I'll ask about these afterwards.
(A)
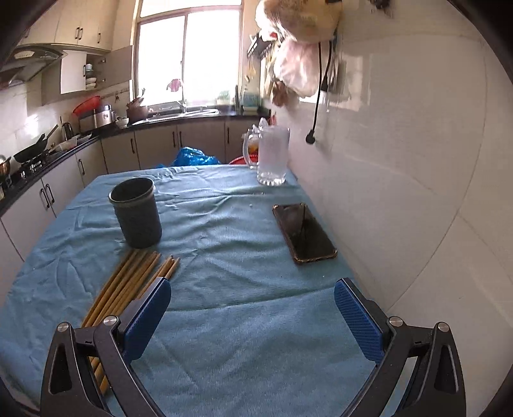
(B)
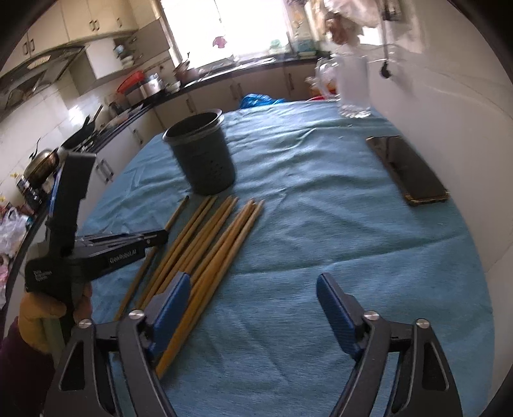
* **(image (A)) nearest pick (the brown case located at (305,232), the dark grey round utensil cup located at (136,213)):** The dark grey round utensil cup
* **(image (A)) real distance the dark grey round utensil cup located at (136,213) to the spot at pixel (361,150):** 503 mm
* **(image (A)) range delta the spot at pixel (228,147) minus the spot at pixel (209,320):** 1221 mm
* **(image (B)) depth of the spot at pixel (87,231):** 315 mm
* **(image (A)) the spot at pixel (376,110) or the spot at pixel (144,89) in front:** The spot at pixel (376,110)
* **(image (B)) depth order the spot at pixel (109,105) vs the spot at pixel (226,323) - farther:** The spot at pixel (109,105)
